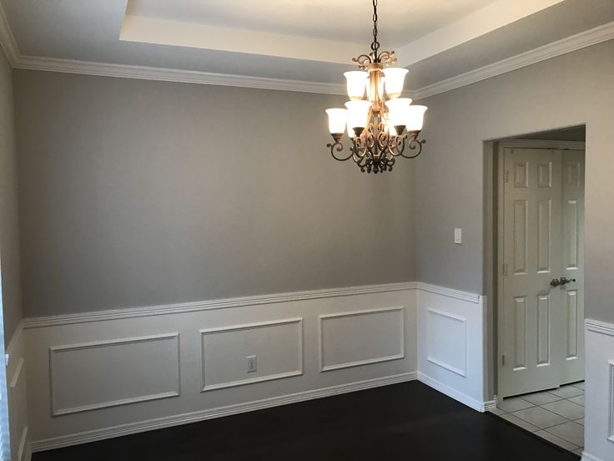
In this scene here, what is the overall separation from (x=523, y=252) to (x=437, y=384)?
1.33m

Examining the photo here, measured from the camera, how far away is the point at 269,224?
377 cm

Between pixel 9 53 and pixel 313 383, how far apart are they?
314cm

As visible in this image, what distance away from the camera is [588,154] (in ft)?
9.21

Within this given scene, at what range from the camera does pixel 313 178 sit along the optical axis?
3912 mm

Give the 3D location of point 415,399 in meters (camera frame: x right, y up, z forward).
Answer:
(0.89, -1.39, 3.94)

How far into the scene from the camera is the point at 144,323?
343 cm

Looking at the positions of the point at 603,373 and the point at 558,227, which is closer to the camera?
the point at 603,373

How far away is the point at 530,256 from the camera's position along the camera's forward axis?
3.92 meters

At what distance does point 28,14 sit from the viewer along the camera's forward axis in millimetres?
2416

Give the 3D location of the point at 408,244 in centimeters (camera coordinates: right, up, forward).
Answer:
(91, -12, 429)

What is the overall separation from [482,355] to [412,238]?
115 centimetres

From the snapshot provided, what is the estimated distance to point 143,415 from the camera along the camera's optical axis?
3.44 meters

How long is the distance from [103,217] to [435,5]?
8.23 feet

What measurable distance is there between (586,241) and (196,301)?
2.62 metres

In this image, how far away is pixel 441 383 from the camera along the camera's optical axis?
4.09m

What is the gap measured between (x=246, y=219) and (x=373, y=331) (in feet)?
4.95

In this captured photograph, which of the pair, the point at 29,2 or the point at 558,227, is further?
the point at 558,227

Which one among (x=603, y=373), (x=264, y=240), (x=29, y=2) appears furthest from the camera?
(x=264, y=240)

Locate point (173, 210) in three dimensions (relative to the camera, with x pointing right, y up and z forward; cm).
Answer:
(-96, 14, 348)

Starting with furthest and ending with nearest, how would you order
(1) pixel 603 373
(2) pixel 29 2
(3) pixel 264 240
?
(3) pixel 264 240 → (1) pixel 603 373 → (2) pixel 29 2

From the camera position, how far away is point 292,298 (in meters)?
3.87

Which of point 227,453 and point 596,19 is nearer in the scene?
point 596,19
